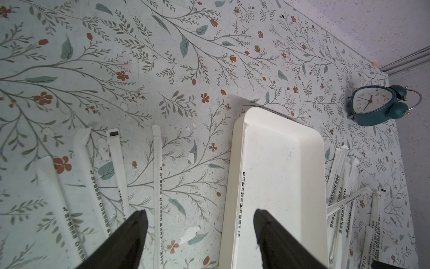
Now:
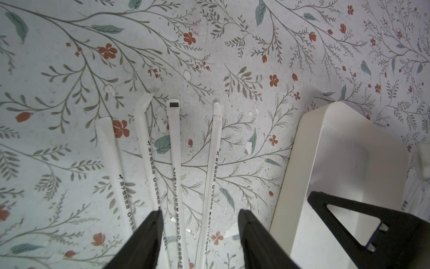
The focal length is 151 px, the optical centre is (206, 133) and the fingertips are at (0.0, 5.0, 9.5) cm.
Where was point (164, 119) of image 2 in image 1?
[106, 148]
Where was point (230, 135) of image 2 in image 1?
[171, 150]
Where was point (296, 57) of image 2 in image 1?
[222, 76]
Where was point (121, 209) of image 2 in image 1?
[68, 241]
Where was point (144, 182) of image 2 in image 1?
[91, 209]
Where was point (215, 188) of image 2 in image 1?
[163, 200]
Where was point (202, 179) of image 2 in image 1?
[150, 195]
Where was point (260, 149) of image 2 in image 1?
[202, 157]
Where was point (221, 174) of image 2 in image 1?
[168, 186]
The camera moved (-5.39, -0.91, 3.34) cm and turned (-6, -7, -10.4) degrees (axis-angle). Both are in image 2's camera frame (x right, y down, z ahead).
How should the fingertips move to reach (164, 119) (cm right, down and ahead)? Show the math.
Match in image 1: (106, 148)
Lens distortion: small
With the camera's turn undone = (106, 148) rotated by (6, 7, 10.4) degrees = (131, 116)
Shift in x = 131 - 164 = -33 px
Pixels from centre = 131 - 206 = -75 px
Depth = (focal length × move right - pixels from centre × move ahead) / shift = (151 × (-5.39) - (-75) × 3.34) / (-33) = (-813.89 - (-250.5)) / (-33) = -563.39 / (-33) = 17.1 cm
Right of the camera ≈ -4.7 cm
Down from the camera ≈ -1.4 cm
Offset = (right, down, depth) - fingertips = (-4.7, -1.4, 17.1) - (0.0, 5.0, 9.5) = (-4.7, -6.4, 7.6) cm
Would the fingertips close on that exact spot? no
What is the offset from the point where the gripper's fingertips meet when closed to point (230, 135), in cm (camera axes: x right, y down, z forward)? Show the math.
Match in image 1: (171, 150)
Lens distortion: small
With the camera's turn undone = (171, 150) rotated by (6, 7, 10.4) degrees = (189, 129)
Shift in x = 189 - 230 = -41 px
Pixels from centre = 189 - 206 = -17 px
Depth = (focal length × move right - pixels from centre × move ahead) / shift = (151 × (-5.39) - (-17) × 3.34) / (-41) = (-813.89 - (-56.78)) / (-41) = -757.11 / (-41) = 18.5 cm
Right of the camera = (x - centre x) × depth / focal length = (230 - 206) × 18.5 / 151 = 2.9 cm
Down from the camera = (y - centre y) × depth / focal length = (135 - 133) × 18.5 / 151 = 0.2 cm
Offset = (right, down, depth) - fingertips = (2.9, 0.2, 18.5) - (0.0, 5.0, 9.5) = (2.9, -4.8, 9.0) cm
Would the fingertips close on that exact spot? no
